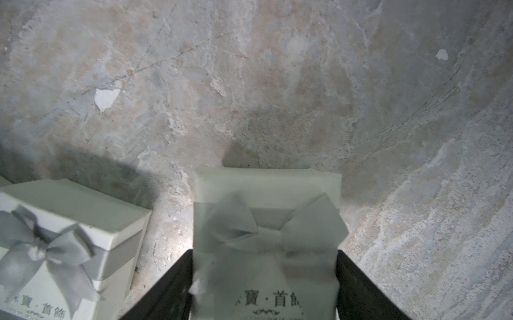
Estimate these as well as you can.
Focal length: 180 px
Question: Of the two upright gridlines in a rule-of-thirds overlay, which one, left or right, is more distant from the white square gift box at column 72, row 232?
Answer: Right

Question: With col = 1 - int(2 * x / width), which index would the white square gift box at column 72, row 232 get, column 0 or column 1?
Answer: Column 1

